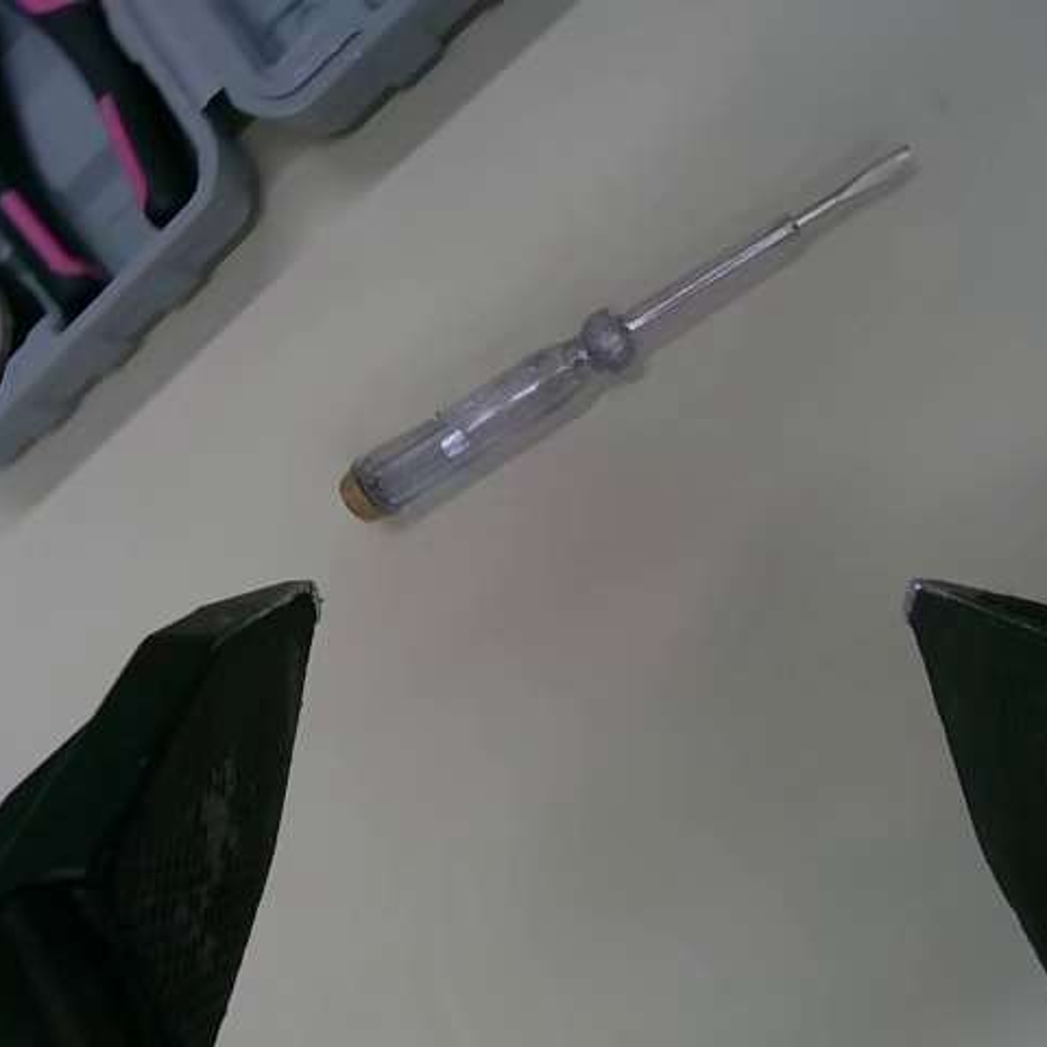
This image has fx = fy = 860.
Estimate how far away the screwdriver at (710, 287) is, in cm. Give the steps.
Physical span ≈ 13.8 cm
Endpoints: (349, 510), (912, 164)
Apparent span = √((912 - 349)² + (510 - 164)²) = 661 px
Distance from the camera = focal length · physical span / apparent span = 860 · 13.8 / 661 = 18.0 cm
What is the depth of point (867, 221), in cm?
17.1
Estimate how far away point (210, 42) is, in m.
0.182
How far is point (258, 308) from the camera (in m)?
0.207
